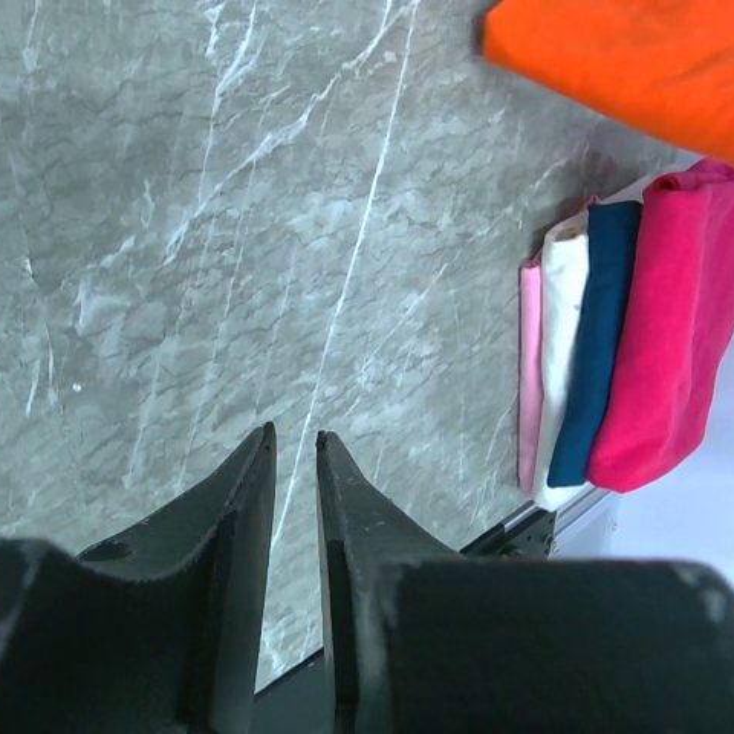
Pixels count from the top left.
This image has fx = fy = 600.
Q: How much space is there between your fingertips and the orange cloth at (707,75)?
A: about 11.4 inches
